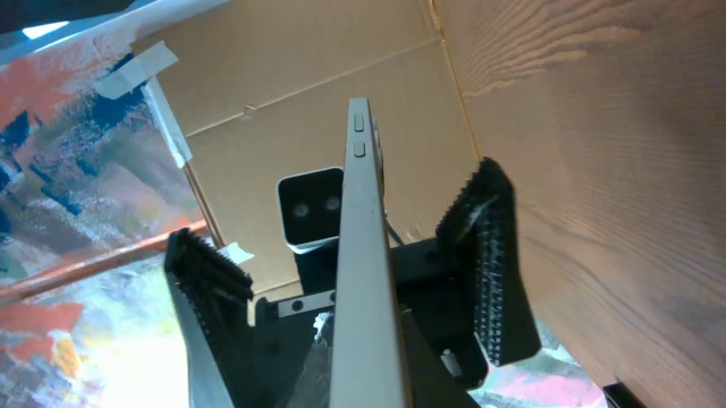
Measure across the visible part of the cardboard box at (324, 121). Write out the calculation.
True size ≈ 59.6 cm
Edge pixels: (191, 178), (450, 68)
Apparent size = √((450 − 191)² + (178 − 68)²) = 281 px
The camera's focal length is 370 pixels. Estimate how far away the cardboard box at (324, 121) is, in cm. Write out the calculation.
Distance from the camera = focal length × true size / apparent size = 370 × 59.6 / 281 = 78.5 cm
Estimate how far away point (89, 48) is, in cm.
77.6
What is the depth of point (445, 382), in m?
0.06
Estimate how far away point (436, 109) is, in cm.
74.8
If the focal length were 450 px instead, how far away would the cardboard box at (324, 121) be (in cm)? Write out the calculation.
Distance from the camera = focal length × true size / apparent size = 450 × 59.6 / 281 = 95.4 cm
